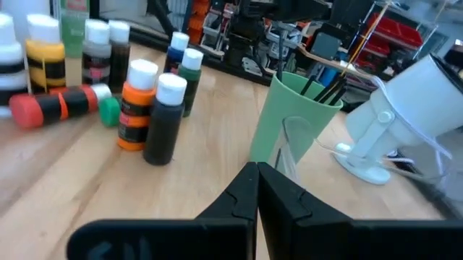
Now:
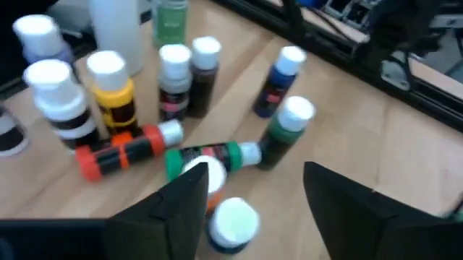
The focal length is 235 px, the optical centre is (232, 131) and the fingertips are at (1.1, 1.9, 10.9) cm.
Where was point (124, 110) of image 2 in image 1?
[55, 69]
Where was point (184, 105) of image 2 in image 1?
[107, 73]
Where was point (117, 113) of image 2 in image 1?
[48, 70]
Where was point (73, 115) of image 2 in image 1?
[11, 60]
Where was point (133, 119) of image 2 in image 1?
[64, 81]
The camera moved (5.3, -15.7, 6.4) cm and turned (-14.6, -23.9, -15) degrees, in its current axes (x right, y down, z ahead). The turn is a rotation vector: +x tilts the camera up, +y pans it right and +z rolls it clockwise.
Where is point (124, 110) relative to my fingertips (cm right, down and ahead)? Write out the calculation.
In image 1: (55, 69)
Lens distortion: small
With the camera's turn undone = (55, 69) rotated by (14.6, 23.9, 15) degrees = (192, -13)
Parallax in y = -13 - 110 = -123 px
Pixels from centre = -13 - 131 = -144 px
Depth = (focal length × move down - pixels from centre × move ahead) / parallax = (235 × (-15.7) - (-144) × 6.4) / (-123) = (-3689.5 - (-921.6)) / (-123) = -2767.9 / (-123) = 22.5 cm
Right of the camera ≈ -10.5 cm
Down from the camera ≈ -2.1 cm
From the fingertips = (right, down, depth) - fingertips = (-10.5, -2.1, 22.5) - (1.1, 1.9, 10.9) = (-11.6, -4.0, 11.6) cm
Between the fingers? no
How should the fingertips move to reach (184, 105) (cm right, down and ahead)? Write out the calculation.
In image 1: (107, 73)
Lens distortion: small
With the camera's turn undone = (107, 73) rotated by (14.6, 23.9, 15) degrees = (234, -5)
Parallax in y = -5 - 105 = -110 px
Pixels from centre = -5 - 131 = -136 px
Depth = (focal length × move down - pixels from centre × move ahead) / parallax = (235 × (-15.7) - (-136) × 6.4) / (-110) = (-3689.5 - (-870.4)) / (-110) = -2819.1 / (-110) = 25.6 cm
Right of the camera = (x - centre x) × depth / focal length = (184 - 232) × 25.6 / 235 = -5.2 cm
Down from the camera = (y - centre y) × depth / focal length = (105 - 131) × 25.6 / 235 = -2.8 cm
From the fingertips = (right, down, depth) - fingertips = (-5.2, -2.8, 25.6) - (1.1, 1.9, 10.9) = (-6.3, -4.7, 14.7) cm
Between the fingers? no
